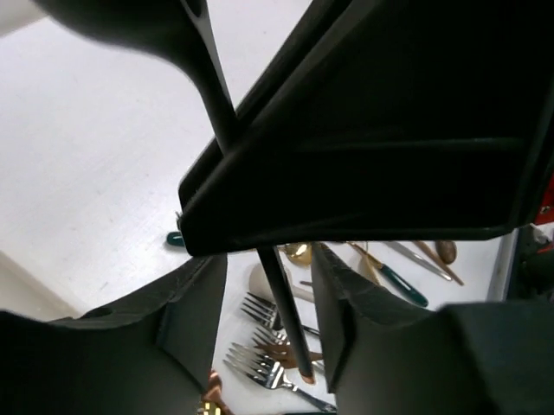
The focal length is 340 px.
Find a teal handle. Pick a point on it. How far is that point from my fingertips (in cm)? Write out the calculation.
Where the fingertips would meet: pixel (266, 249), depth ~ 14.9 cm
Teal handle: pixel (395, 278), depth ~ 44.9 cm
Forward = object depth - fingertip depth = 44.9 - 14.9 = 30.0 cm
Right of the fingertips ~ 16.0 cm
Down from the fingertips ~ 7.2 cm
Straight-line distance = sqrt(forward**2 + right**2 + down**2) = sqrt(30.0**2 + 16.0**2 + 7.2**2) = 34.8 cm
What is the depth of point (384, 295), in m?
0.09
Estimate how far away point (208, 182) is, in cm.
7.9
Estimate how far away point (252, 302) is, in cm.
36.6
